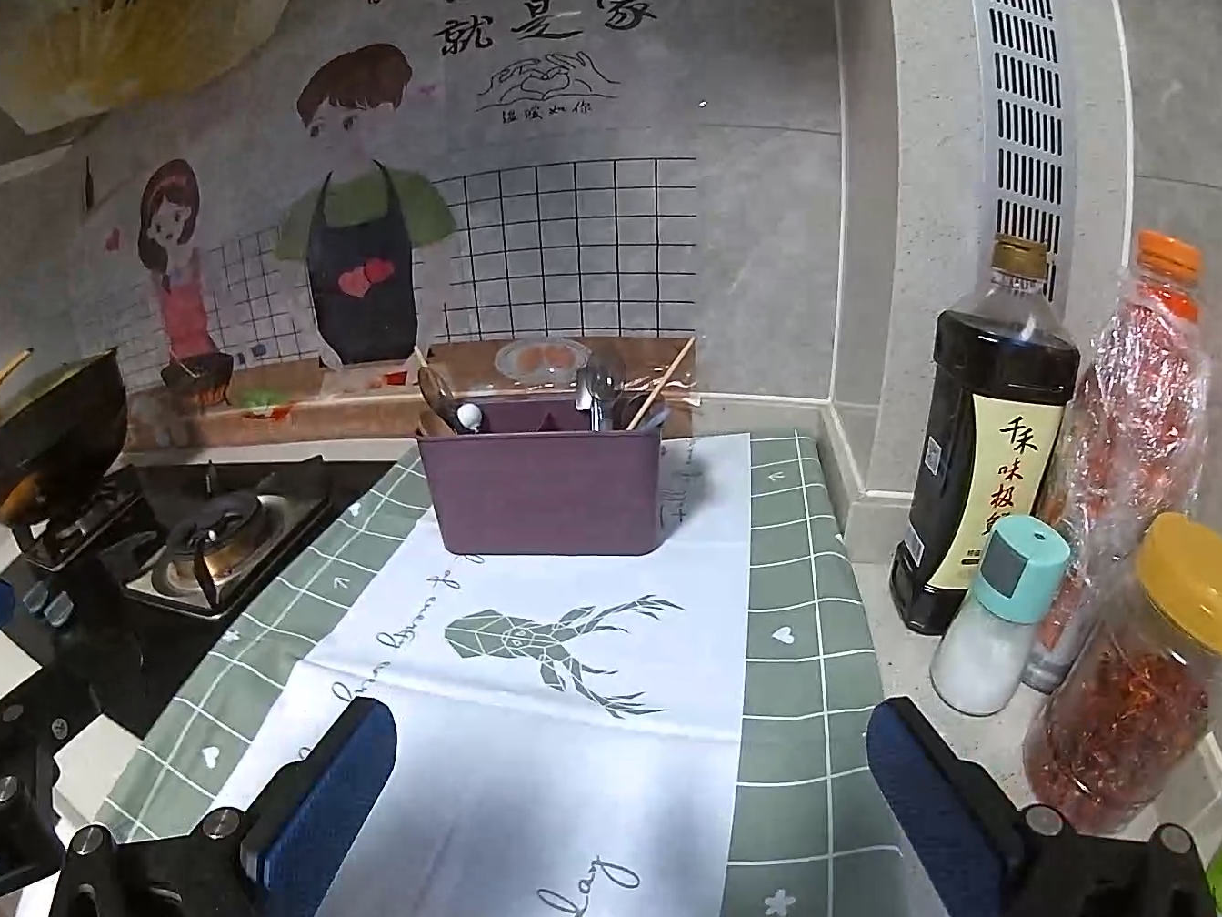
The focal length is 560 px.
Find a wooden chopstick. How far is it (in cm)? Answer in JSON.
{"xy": [686, 348], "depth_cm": 56.2}
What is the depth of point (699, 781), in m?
0.27
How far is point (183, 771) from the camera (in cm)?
25.2
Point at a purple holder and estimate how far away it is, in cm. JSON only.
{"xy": [535, 484], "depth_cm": 41.1}
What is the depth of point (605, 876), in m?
0.23
